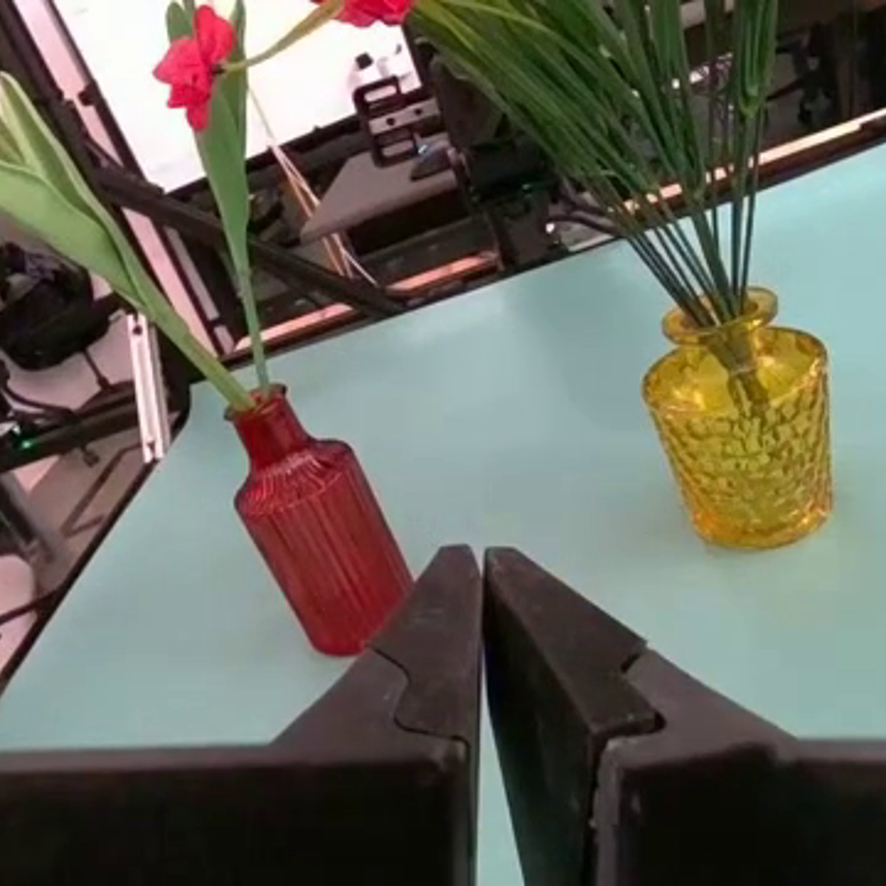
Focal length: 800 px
To guard the red vase at pixel (308, 505) against a sideways collision with the yellow vase at pixel (739, 385), on which side of the red vase at pixel (308, 505) should a bumper go, right or left?
A) right B) left
A)
If the red vase at pixel (308, 505) were slid sideways to the nearer side edge of the photo, which edge would it reach, right or left?
A) left B) right
A)
The yellow vase at pixel (739, 385) sits toward which compass direction, west or east, if this photo was taken with the camera level and looking south?
A) west B) east
A)
